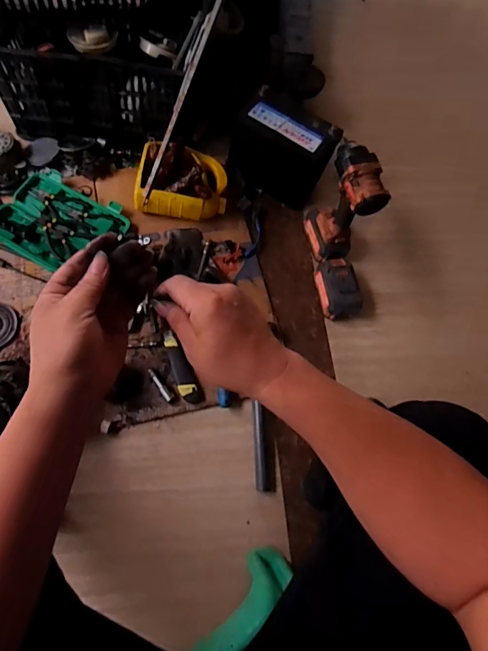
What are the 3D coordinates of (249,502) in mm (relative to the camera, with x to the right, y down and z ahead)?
(6, 337, 862)

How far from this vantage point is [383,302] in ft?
3.433

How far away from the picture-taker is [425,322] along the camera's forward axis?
103.0 centimetres

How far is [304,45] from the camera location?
3.735 feet

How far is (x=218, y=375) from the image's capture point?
13.21 inches

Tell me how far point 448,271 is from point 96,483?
96.1 cm

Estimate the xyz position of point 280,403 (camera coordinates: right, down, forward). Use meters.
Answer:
(0.027, 0.058, 0.336)

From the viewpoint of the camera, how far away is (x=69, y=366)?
0.975ft

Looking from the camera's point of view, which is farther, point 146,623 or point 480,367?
point 480,367

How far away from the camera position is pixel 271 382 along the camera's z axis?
1.087 ft

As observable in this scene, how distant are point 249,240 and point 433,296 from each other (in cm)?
46.5

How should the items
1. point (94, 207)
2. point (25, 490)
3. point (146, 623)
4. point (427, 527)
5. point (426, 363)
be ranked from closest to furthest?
point (25, 490) → point (427, 527) → point (146, 623) → point (94, 207) → point (426, 363)

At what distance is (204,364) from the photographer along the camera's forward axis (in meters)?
0.336

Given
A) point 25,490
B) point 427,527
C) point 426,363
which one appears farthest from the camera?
point 426,363

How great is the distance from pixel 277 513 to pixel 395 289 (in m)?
0.580

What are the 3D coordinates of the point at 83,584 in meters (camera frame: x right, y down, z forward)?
(-0.297, 0.460, 0.789)

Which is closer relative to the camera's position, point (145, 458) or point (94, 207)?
point (145, 458)

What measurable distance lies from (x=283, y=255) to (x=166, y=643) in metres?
0.798

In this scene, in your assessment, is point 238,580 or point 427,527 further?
point 238,580

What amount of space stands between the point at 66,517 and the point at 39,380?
616mm

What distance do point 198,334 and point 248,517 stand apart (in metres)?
0.635

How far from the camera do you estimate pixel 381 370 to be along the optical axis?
977mm

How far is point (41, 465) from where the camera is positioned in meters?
0.299
